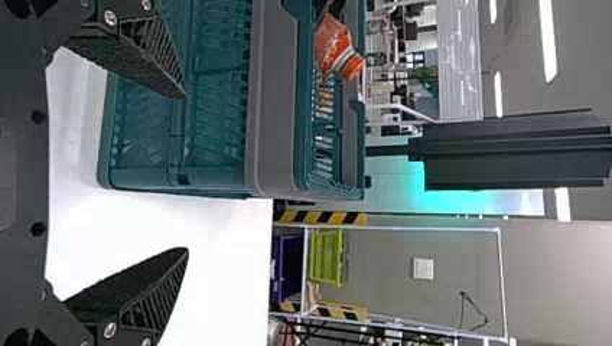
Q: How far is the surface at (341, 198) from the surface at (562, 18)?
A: Just about 4.58 meters.
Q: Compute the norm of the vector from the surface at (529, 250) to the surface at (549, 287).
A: Estimated: 0.23 meters.
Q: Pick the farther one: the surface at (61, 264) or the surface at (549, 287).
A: The surface at (549, 287) is further away.
